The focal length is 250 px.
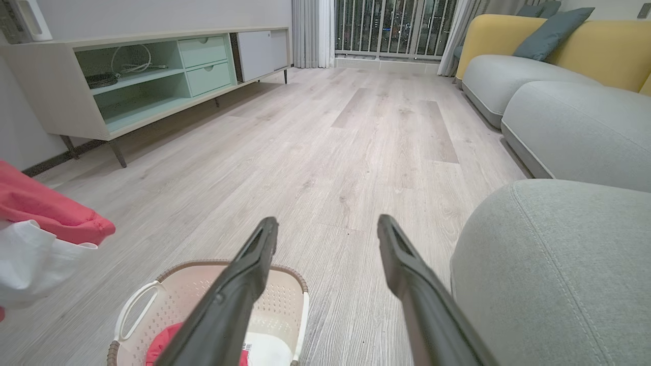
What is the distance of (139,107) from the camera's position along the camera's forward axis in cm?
136.1

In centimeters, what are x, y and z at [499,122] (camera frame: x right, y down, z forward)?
(111.9, -39.3, 160.6)

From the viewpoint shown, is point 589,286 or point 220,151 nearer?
point 589,286

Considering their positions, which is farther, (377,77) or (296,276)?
(377,77)

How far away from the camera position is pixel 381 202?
97.9 centimetres

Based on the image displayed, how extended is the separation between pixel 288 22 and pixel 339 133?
2667 millimetres

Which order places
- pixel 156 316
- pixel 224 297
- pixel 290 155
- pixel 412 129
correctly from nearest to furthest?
pixel 224 297
pixel 156 316
pixel 290 155
pixel 412 129

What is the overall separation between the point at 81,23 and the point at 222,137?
823 millimetres

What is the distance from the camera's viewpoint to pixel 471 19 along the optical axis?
128.91 inches

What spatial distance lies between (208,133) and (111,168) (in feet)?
1.763

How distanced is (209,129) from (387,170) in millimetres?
1159

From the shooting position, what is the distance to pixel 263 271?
92 millimetres

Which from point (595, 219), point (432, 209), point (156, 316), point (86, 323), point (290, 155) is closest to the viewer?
point (595, 219)

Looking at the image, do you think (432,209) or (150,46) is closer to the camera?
(432,209)

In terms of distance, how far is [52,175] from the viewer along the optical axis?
1.138m

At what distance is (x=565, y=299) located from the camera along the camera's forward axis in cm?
26.1

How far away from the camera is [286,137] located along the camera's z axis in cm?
152.4

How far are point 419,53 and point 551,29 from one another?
206.8cm

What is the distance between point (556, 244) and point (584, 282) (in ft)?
0.207

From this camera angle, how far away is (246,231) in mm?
833

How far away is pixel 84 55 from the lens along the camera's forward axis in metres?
1.149

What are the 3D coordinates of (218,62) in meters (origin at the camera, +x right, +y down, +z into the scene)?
(-0.700, -0.797, 1.659)

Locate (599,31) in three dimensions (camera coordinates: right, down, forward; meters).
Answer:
(1.855, -1.032, 1.591)
